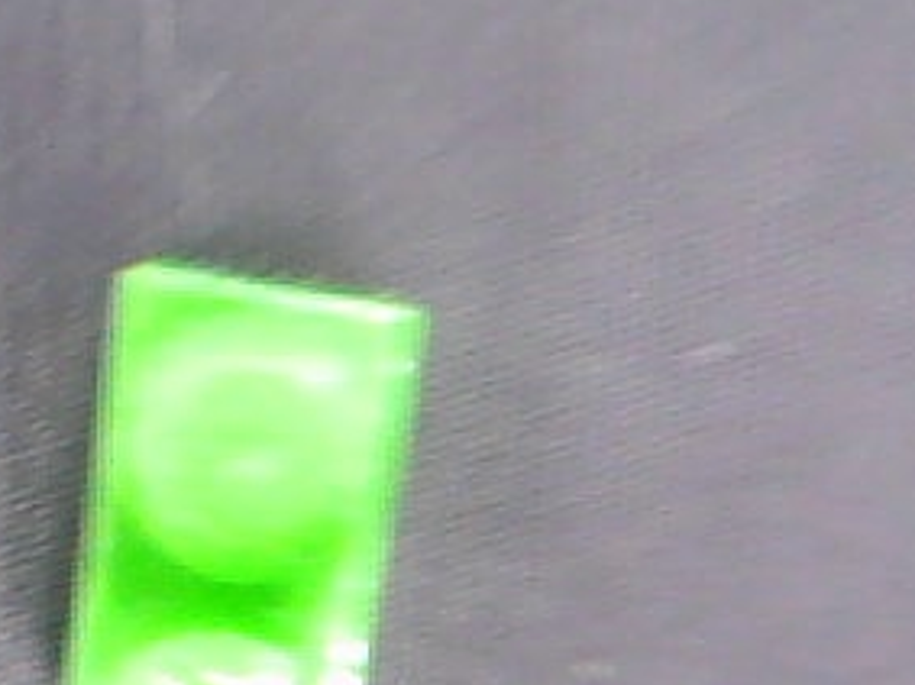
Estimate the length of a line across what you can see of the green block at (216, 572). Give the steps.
True span ~ 3.0 cm
Opposite edges: (78, 553), (378, 595)
Span in pixels = sqrt((378 - 78)**2 + (595 - 553)**2) = 303 px
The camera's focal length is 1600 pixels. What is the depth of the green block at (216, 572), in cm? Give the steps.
Distance = focal length * true span / span in pixels = 1600 * 3.0 / 303 = 15.8 cm
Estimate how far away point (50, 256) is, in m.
0.189
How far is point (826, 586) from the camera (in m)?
0.197
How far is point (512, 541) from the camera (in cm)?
19.7
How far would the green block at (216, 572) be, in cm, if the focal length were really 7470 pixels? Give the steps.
Distance = focal length * true span / span in pixels = 7470 * 3.0 / 303 = 74.0 cm
